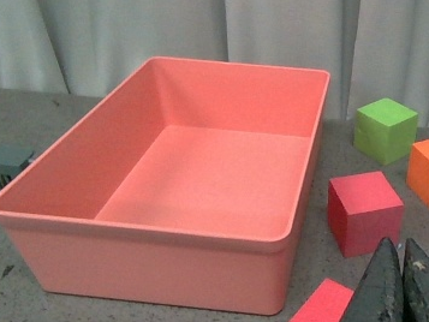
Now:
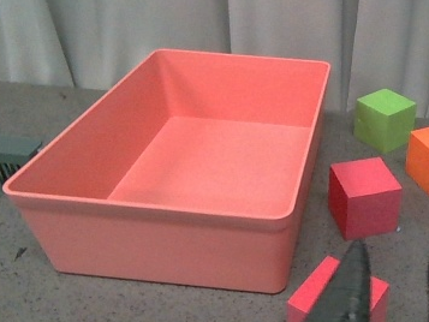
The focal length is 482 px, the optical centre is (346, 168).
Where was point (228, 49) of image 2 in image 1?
[226, 57]
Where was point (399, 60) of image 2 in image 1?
[401, 69]
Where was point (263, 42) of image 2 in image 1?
[261, 49]
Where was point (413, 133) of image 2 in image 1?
[415, 146]
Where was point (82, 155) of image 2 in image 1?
[72, 169]
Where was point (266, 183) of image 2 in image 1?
[263, 196]
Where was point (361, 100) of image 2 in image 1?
[361, 110]
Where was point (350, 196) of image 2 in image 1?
[350, 213]
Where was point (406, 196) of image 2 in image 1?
[408, 210]
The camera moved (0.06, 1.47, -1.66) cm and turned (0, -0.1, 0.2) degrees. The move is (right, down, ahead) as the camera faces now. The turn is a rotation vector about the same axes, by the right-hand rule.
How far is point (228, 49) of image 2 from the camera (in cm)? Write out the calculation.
In image 1: (226, 57)
Lens distortion: small
Corrected for the turn = (226, 57) rotated by (0, 0.1, -0.2) degrees = (227, 57)
Disparity in y = 57 - 49 = 8 px, too small to triangulate
Depth ~ 74.0 cm
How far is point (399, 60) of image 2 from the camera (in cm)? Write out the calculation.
In image 1: (401, 69)
Lens distortion: small
Corrected for the turn = (401, 69) rotated by (0, 0.1, -0.2) degrees = (402, 69)
Disparity in y = 69 - 60 = 9 px, too small to triangulate
Depth ~ 69.7 cm
